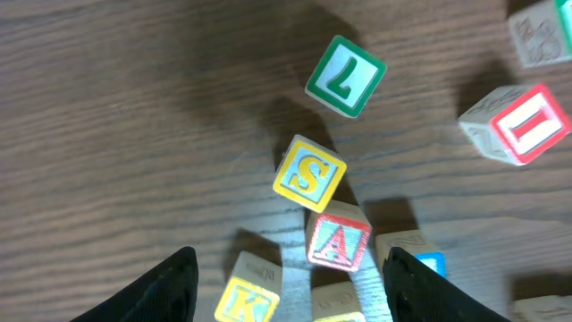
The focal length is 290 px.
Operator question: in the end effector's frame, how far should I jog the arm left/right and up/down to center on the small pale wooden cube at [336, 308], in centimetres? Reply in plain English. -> Shift 3 centimeters right and 8 centimeters down.
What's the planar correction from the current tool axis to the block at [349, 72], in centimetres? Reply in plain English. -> Just 3 centimeters right and 5 centimeters up.
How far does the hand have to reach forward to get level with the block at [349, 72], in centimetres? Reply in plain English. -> 7 centimeters more.
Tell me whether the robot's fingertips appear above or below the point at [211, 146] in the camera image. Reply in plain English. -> The robot's fingertips appear below the point at [211, 146] in the camera image.
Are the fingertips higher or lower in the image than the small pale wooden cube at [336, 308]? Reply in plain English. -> In the image, the fingertips appear higher than the small pale wooden cube at [336, 308].
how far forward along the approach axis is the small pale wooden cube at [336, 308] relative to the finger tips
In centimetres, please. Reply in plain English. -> Roughly 4 centimeters.
